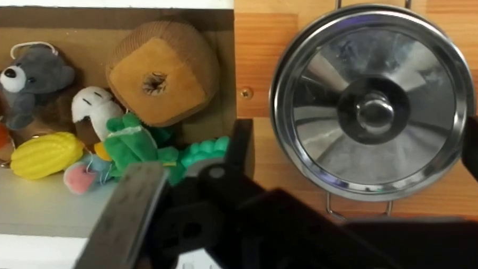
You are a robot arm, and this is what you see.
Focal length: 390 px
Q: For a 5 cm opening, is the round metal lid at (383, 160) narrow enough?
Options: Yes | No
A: No
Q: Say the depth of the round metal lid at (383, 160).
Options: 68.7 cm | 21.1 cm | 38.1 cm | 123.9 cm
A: 21.1 cm
